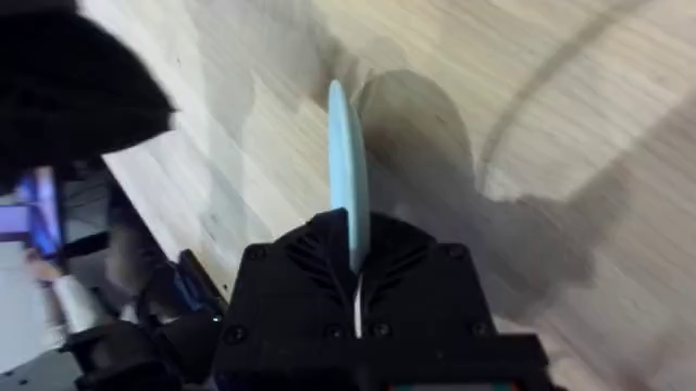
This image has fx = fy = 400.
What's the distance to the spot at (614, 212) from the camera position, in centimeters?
Somewhere near 16.5 cm.
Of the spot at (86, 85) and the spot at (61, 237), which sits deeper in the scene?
The spot at (61, 237) is further away.
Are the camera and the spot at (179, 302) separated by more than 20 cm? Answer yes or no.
Yes
